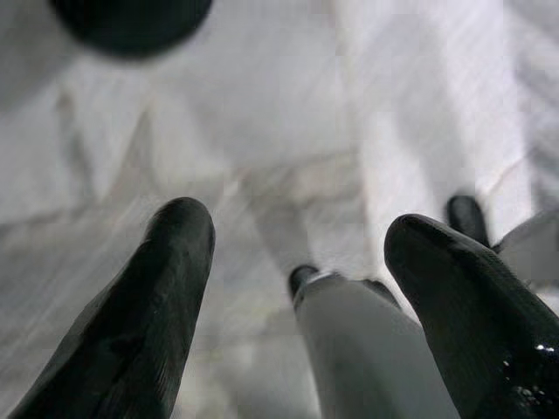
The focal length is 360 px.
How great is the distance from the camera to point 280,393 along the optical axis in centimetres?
65.3

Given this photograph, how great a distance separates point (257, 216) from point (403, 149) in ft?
0.926

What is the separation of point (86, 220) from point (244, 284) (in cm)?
32.2

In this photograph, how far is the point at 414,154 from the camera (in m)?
0.621

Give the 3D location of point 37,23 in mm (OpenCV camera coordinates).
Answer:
(-497, -380, 715)

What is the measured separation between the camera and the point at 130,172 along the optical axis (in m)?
0.650

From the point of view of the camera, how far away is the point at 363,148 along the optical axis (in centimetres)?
62.5

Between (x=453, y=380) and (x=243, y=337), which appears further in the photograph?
(x=243, y=337)

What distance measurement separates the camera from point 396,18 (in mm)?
615

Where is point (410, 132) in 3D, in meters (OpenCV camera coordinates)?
(0.224, -0.136, 0.620)

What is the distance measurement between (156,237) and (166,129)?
0.613 metres

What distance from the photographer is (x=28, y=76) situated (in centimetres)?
68.9

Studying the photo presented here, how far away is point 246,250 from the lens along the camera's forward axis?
644 millimetres

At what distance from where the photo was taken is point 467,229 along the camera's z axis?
0.615m

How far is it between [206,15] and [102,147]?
30.3 centimetres

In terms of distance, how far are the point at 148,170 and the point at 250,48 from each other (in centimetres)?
28.6

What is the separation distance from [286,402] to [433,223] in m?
0.662

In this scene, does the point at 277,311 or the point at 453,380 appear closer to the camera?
the point at 453,380

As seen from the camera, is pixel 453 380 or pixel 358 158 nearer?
pixel 453 380

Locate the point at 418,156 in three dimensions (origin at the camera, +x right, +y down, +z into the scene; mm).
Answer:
(238, -94, 621)

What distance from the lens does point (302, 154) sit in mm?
630
